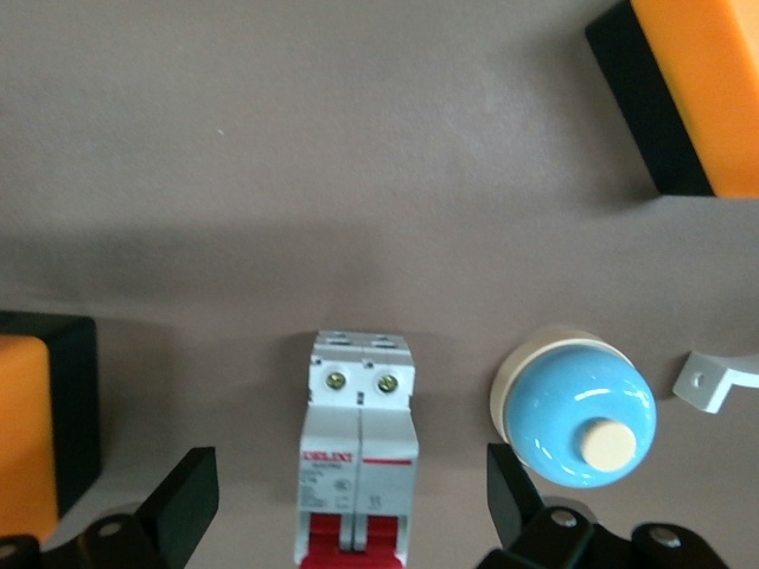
Which appears later when sweeping across the photo from left to right, the blue knob near (578, 409) or the circuit breaker near (359, 440)? the blue knob
To get the blue knob near (578, 409) centred in the shot as soon as possible, should the camera turn right or left? right
